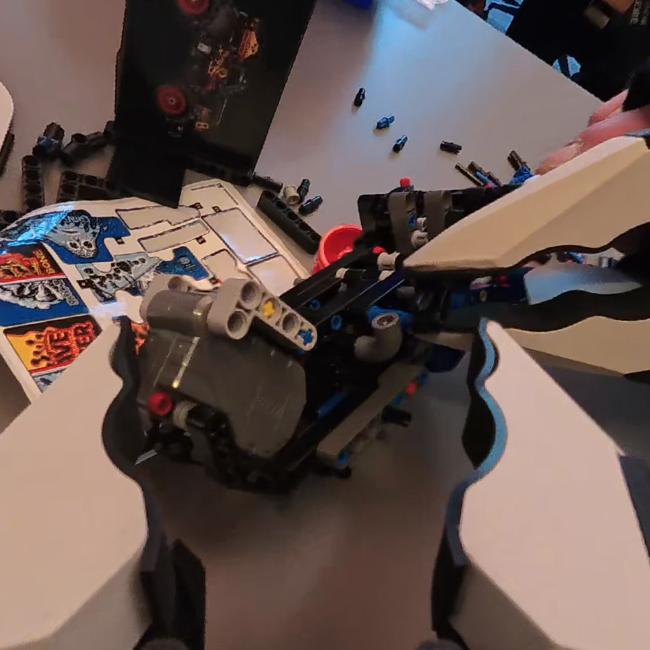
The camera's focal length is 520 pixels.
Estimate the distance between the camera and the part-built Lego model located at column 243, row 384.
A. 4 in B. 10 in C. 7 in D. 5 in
D
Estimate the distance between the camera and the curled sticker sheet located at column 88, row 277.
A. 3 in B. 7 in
B
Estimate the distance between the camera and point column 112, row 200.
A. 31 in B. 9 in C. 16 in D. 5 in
B
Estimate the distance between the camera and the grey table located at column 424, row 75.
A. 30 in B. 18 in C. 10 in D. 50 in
B
